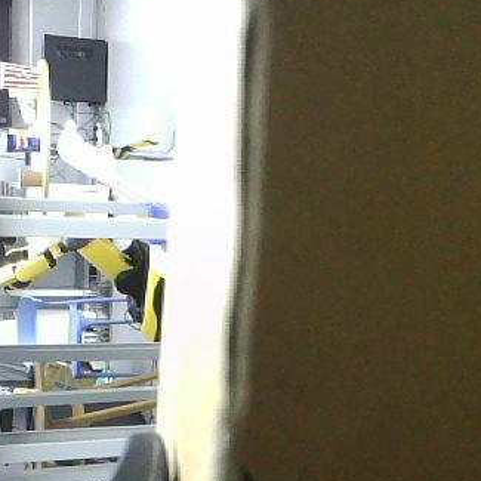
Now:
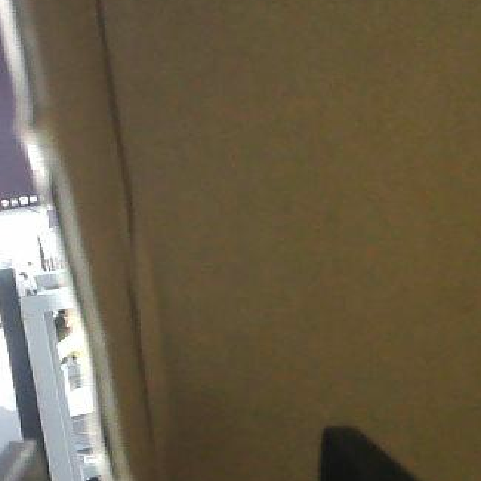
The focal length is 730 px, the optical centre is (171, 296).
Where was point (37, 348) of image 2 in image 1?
out of view
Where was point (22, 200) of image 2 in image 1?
out of view
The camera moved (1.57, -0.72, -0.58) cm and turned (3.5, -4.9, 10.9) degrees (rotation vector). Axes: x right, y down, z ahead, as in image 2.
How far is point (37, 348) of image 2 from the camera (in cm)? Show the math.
In image 1: out of view, so can't triangulate
Estimated depth ≈ 185.8 cm
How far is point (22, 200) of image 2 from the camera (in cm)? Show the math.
In image 1: out of view, so can't triangulate
Estimated depth ≈ 348.5 cm
